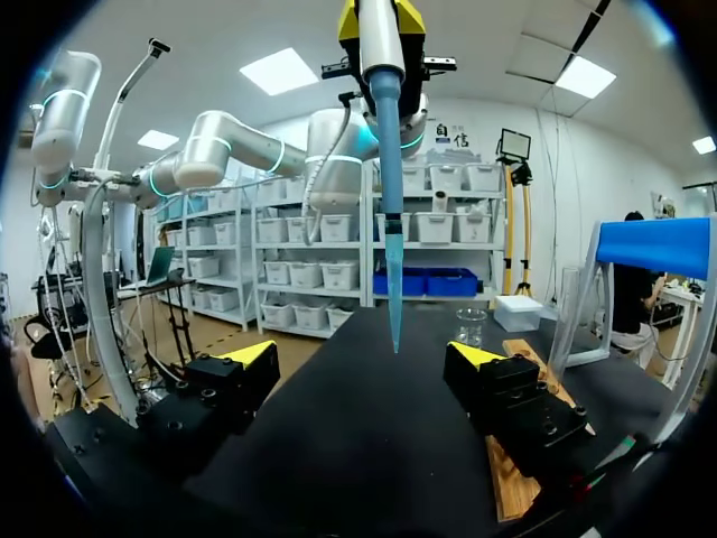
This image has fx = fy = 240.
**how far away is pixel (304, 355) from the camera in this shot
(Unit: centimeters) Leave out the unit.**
188

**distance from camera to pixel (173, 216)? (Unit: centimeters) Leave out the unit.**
280

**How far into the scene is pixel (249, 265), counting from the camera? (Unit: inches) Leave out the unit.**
106

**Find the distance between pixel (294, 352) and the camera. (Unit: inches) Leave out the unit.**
76

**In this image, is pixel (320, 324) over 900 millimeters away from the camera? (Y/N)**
Y

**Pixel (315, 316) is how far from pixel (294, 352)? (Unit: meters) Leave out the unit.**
0.40

